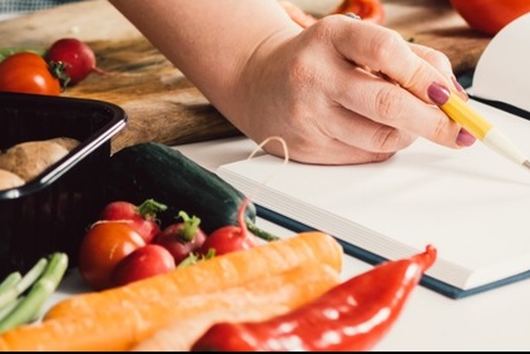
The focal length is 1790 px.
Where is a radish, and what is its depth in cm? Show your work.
Location: (231, 236)
Edges: (199, 254), (247, 227)
Apparent size = √((247 - 199)² + (254 - 227)²) = 55 px
Actual size ≈ 2.5 cm
Distance = focal length · actual size / apparent size = 1790 · 2.5 / 55 = 81.4 cm
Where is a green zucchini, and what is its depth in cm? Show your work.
Location: (177, 186)
Edges: (112, 161), (272, 236)
Apparent size = √((272 - 112)² + (236 - 161)²) = 177 px
Actual size ≈ 8.5 cm
Distance = focal length · actual size / apparent size = 1790 · 8.5 / 177 = 86.0 cm
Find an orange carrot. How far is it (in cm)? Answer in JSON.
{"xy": [166, 314], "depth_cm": 73.9}
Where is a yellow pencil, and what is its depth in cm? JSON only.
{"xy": [485, 132], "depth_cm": 90.5}
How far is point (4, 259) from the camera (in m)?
0.787
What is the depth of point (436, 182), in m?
0.902
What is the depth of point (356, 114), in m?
0.935
